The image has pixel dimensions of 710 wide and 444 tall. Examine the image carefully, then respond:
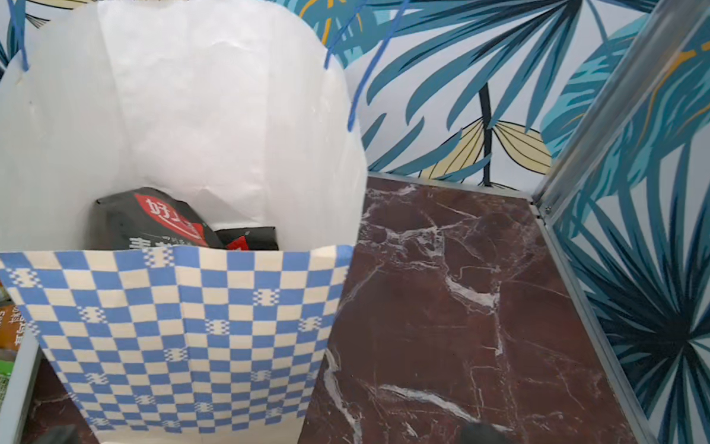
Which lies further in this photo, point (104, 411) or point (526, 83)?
point (526, 83)

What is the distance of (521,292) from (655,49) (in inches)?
12.60

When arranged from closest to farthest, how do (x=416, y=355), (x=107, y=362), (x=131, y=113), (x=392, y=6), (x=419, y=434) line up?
(x=107, y=362) < (x=131, y=113) < (x=419, y=434) < (x=416, y=355) < (x=392, y=6)

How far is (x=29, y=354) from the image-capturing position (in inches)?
10.53

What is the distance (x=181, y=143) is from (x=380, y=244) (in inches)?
11.63

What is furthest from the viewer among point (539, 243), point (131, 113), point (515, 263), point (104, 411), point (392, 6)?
point (539, 243)

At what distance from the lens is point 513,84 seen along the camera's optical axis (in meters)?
0.63

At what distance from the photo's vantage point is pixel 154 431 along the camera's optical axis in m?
0.26

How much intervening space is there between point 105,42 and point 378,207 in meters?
0.42

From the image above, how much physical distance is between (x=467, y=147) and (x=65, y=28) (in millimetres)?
576

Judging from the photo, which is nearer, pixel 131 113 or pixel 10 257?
pixel 10 257

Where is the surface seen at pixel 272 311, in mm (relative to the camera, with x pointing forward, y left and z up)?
(200, 43, -42)

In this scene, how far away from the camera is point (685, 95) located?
56.0 centimetres

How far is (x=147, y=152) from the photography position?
0.41 m

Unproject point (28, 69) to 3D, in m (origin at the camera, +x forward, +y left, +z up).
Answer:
(0.245, 0.235, 0.104)

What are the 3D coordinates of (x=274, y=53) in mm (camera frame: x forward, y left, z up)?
(363, 76, 146)

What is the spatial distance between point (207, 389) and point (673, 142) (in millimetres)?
592

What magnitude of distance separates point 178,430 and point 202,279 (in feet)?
0.51

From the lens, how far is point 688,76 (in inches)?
22.04

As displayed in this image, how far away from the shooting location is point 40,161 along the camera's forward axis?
0.26 m

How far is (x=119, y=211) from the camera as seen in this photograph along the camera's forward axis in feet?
1.19

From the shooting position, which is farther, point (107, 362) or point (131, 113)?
point (131, 113)

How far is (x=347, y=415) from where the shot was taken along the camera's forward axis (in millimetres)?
409
